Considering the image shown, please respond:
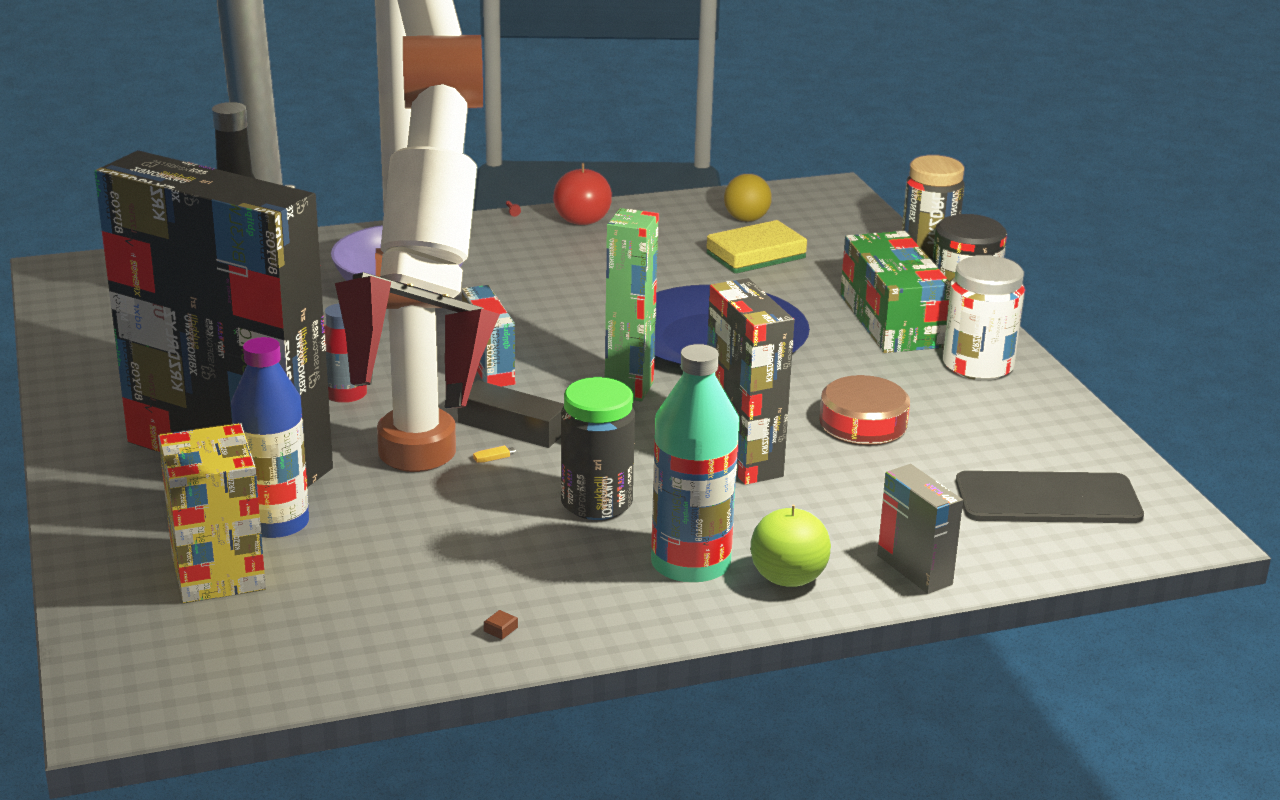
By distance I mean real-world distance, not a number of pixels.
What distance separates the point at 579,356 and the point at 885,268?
333 millimetres

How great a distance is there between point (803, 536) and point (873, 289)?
494mm

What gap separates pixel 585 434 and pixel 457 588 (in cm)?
17.3

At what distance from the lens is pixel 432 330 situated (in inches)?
67.49

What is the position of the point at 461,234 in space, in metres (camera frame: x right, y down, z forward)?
(-0.133, -0.123, 1.426)

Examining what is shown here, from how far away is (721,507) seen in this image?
1.584m

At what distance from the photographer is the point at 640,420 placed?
72.91 inches

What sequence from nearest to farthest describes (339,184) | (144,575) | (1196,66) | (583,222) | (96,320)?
(144,575) → (96,320) → (583,222) → (339,184) → (1196,66)

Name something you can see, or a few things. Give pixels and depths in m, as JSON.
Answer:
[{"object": "phone", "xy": [1049, 497], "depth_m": 1.728}, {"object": "block", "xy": [500, 624], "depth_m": 1.529}]

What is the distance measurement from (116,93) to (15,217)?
83.3cm

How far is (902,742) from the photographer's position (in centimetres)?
278.1

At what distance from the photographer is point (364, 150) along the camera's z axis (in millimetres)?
4775

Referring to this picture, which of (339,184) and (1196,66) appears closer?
(339,184)

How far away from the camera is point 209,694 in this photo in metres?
1.463

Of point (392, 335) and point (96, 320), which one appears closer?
point (392, 335)

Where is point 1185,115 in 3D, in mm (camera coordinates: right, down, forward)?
(1462, -763, 5129)

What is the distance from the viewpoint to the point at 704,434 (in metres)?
1.544

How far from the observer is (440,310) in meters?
2.053
